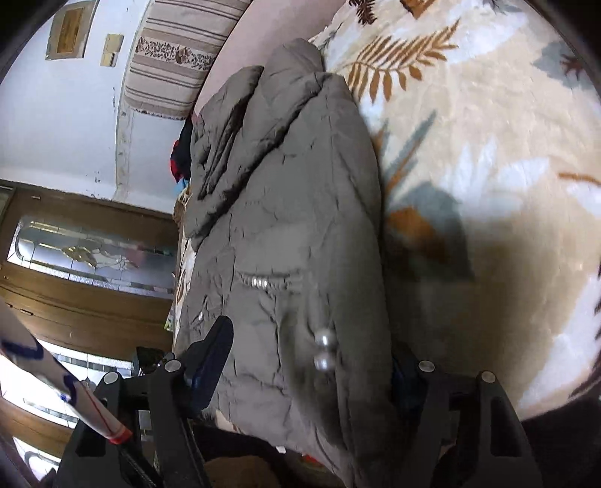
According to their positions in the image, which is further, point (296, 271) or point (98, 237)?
point (98, 237)

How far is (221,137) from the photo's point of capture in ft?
1.02

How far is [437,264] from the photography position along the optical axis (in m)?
0.10

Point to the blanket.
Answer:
(488,150)

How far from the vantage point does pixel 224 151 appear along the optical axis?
1.063 ft

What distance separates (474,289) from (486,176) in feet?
0.19

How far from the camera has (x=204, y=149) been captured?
1.168 feet

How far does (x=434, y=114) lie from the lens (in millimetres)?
112

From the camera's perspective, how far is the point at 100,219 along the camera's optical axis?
1.09 m

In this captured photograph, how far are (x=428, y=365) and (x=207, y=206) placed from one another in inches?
16.66

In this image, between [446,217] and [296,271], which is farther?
[296,271]

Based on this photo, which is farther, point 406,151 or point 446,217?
point 406,151

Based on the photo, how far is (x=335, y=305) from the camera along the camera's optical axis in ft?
0.34

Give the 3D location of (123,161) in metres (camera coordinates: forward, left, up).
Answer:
(0.997, 1.033, 0.578)

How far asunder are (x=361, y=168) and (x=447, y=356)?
0.401 feet

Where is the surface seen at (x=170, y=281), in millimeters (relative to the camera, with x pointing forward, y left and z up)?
(1315, 810, -145)

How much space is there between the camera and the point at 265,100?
0.820ft

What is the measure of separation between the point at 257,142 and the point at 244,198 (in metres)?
0.09
